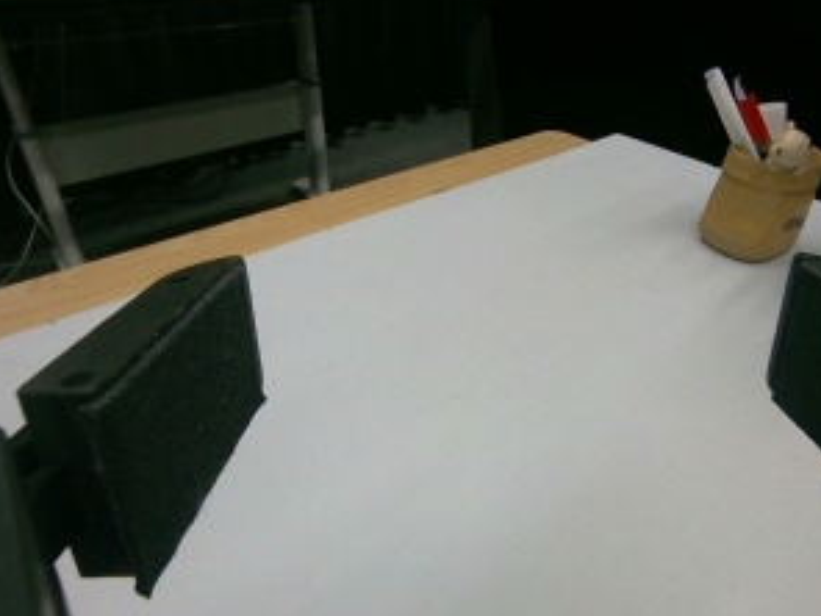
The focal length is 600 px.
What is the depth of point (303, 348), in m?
0.363
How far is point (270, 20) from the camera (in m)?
2.066
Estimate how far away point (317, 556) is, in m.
0.250
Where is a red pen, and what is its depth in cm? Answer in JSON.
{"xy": [747, 101], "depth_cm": 43.6}
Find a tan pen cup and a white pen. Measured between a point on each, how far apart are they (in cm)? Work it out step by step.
Tan pen cup: at (764, 195), depth: about 44.4 cm
White pen: at (714, 79), depth: about 44.5 cm
Offset in the image plane: about 9.4 cm
Depth offset = 44.5 - 44.4 = 0.1 cm
Straight-line distance = sqrt(offset in the image plane^2 + depth offset^2) = sqrt(9.4^2 + 0.1^2) = 9.4 cm
